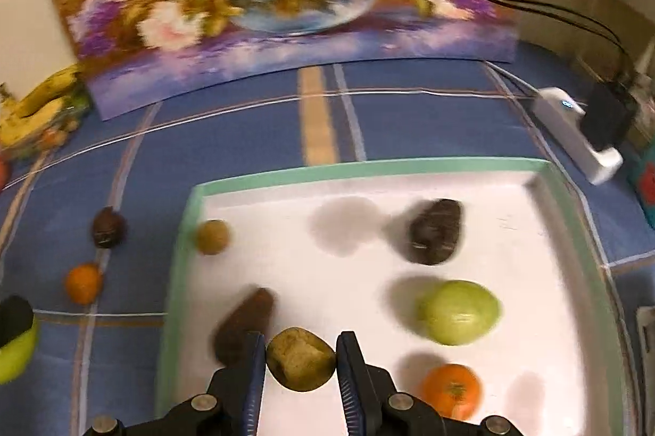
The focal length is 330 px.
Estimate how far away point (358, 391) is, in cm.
8.1
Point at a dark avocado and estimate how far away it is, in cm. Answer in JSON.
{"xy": [436, 229], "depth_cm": 18.7}
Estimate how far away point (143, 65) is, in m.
0.333
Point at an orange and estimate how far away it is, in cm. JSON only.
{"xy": [451, 389], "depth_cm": 14.4}
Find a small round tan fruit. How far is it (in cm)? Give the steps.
Location: (213, 237)
Opposite edges: (213, 219), (213, 255)
Size in pixels = 255 - 219 = 36 px
Physical size ≈ 2.6 cm
Depth = focal length * physical size / size in pixels = 330 * 2.6 / 36 = 23.8 cm
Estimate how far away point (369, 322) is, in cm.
19.9
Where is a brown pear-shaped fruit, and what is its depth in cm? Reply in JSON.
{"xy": [245, 324], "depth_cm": 18.5}
